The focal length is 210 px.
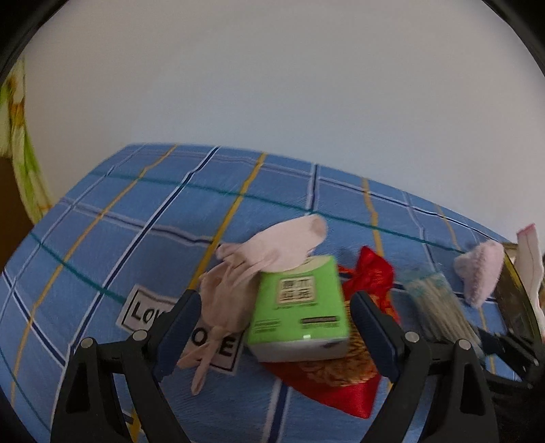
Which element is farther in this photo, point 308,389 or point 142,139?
point 142,139

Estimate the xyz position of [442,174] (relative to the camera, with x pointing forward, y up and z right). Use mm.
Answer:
(245, 88, 275)

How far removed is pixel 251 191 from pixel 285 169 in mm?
69

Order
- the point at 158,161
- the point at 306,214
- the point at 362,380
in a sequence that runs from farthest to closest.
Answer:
the point at 158,161 > the point at 306,214 > the point at 362,380

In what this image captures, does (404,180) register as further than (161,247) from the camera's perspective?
Yes

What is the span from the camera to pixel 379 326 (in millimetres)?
73

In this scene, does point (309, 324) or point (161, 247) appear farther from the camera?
point (161, 247)

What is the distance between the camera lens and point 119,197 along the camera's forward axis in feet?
0.687

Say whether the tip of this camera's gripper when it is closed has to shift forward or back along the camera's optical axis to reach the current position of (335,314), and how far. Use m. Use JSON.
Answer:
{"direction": "back", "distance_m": 0.038}

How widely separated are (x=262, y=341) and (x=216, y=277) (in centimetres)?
5.9

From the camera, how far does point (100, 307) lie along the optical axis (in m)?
0.110

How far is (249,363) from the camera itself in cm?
10.3

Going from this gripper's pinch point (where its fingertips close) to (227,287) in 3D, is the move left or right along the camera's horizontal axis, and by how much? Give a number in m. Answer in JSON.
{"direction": "left", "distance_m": 0.027}

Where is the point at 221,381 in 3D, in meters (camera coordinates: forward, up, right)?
(0.094, -0.086, -0.028)

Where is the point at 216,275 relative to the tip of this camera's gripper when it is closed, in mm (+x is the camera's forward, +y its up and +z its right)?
(3, 4, -36)

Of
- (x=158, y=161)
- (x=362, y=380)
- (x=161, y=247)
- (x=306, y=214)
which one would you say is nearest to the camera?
(x=362, y=380)

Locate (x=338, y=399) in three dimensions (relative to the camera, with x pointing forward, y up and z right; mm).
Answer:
(75, -85, 33)

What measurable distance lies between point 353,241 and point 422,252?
0.092m

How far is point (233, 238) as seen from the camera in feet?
0.587

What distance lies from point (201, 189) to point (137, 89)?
26.0 centimetres

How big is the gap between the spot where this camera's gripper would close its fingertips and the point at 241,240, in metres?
0.059

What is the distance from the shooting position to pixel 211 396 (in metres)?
0.085

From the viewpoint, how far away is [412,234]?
8.23 inches

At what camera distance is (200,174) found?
250 mm

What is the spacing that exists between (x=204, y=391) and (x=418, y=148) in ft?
1.179

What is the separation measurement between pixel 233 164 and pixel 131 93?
0.261 m

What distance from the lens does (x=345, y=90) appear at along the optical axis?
21.4 centimetres
